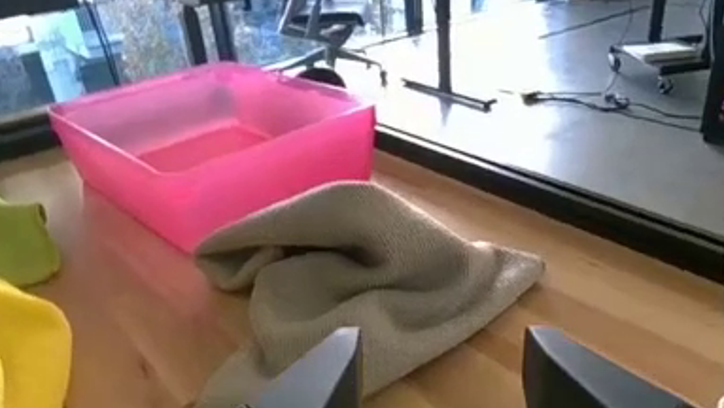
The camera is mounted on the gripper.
Q1. So how far away from us is the grey towel at (363, 274) in this picture (m)?
A1. 0.329 m

Q2. Is point (600, 84) at a shallower depth than point (396, 144)? Answer yes or no.
A2. no

Q3. Which lies at the greater depth: point (312, 10) or point (203, 384)?
A3. point (312, 10)

